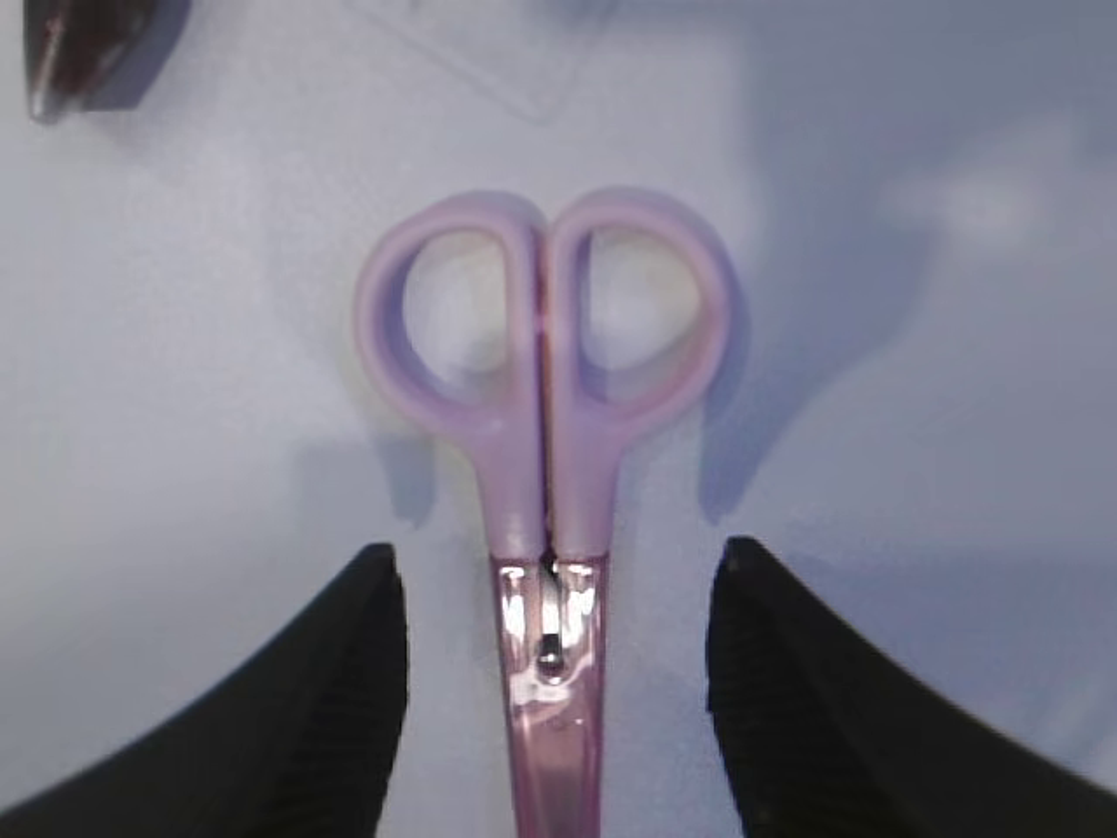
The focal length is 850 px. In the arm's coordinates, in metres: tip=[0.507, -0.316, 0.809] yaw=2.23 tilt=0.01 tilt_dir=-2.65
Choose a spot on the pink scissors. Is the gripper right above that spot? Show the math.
Pink scissors: pixel (545, 446)
Going straight down, the gripper lands at: (553, 527)
Error right in the picture ~ -0.001 m
Error up in the picture ~ 0.012 m
Picture right, in the arm's axes = (cos(yaw), sin(yaw)) = (cos(2.23), sin(2.23)) = (-0.612, 0.790)
Picture up, in the arm's axes = (-sin(yaw), cos(yaw)) = (-0.790, -0.612)
Move = error right * picture right + error up * picture up = -0.001 * (-0.612, 0.790) + 0.012 * (-0.790, -0.612) = (-0.009, -0.008) m
New position = tip + move = (0.507, -0.316) + (-0.009, -0.008) = (0.498, -0.324) m
Length of the move = sqrt((-0.009)**2 + (-0.008)**2) = 0.012 m
Lined up (within 0.02 m)? 0.012 < 0.02, so yes
